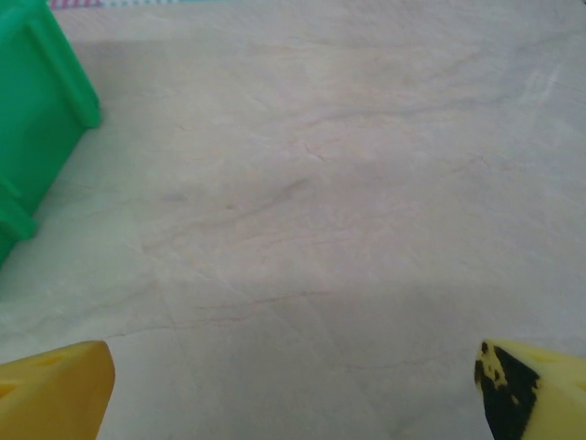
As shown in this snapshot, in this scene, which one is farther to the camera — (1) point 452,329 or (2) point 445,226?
(2) point 445,226

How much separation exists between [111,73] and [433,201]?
262 millimetres

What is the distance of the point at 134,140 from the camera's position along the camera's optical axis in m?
0.237

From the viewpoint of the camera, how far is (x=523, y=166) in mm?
207

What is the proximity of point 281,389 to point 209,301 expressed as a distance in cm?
5.0

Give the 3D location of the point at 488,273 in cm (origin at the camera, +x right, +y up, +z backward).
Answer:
(9.0, -2.5, -16.7)

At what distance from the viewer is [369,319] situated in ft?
0.515

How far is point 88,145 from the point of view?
0.773 ft

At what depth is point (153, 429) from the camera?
0.444 feet

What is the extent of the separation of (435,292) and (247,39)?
0.258 meters

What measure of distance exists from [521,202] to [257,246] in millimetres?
140

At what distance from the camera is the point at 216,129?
239 millimetres

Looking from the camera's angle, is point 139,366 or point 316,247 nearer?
point 139,366

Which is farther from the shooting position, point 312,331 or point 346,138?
point 346,138

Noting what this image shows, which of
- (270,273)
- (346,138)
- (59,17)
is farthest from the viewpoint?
(59,17)

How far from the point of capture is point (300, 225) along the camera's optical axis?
189mm

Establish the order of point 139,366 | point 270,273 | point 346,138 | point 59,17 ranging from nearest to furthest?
point 139,366 → point 270,273 → point 346,138 → point 59,17

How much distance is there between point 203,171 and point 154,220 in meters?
0.042

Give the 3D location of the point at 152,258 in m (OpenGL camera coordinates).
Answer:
(-0.070, -0.019, -0.181)

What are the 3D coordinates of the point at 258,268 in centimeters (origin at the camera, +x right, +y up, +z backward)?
(-1.7, -2.3, -17.5)

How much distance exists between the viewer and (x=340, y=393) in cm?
14.0

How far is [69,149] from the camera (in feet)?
0.750

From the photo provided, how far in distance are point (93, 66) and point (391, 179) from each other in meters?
0.259
